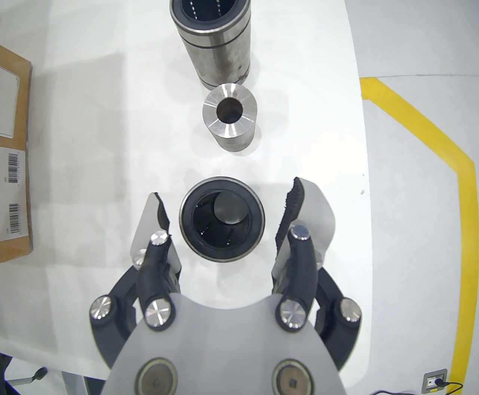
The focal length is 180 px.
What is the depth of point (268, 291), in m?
0.169
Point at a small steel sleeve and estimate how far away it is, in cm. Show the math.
Pixel: (230, 116)
Edges: (203, 117), (256, 117)
Size in pixels = 256 − 203 = 53 px
Physical size ≈ 3.6 cm
Distance from the camera = focal length × physical size / size in pixels = 180 × 3.6 / 53 = 12.2 cm
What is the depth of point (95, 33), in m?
0.183
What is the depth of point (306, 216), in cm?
8.7
